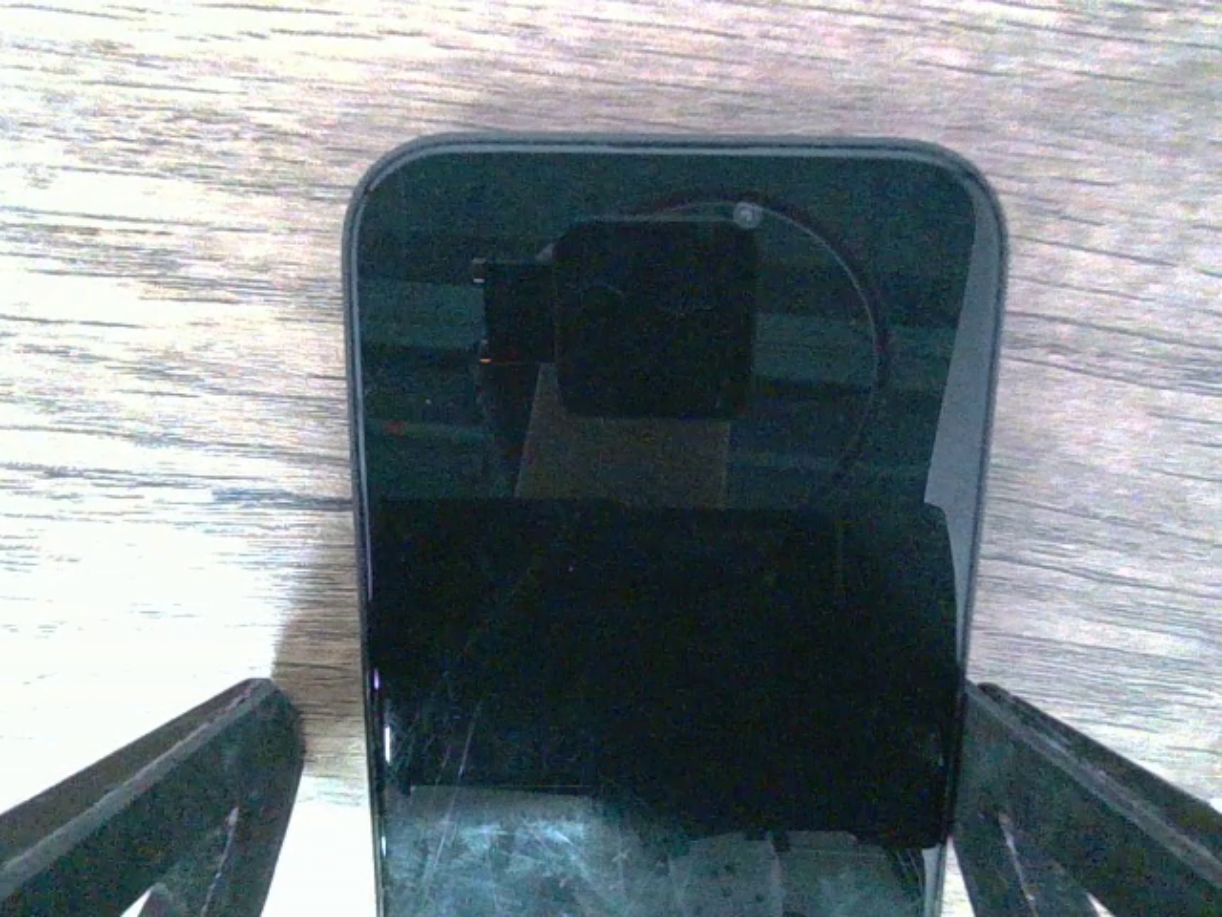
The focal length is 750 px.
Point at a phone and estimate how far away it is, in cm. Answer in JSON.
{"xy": [673, 377], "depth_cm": 8.2}
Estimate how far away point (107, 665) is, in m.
0.10
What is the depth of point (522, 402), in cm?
8.3
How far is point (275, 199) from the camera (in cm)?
8.7
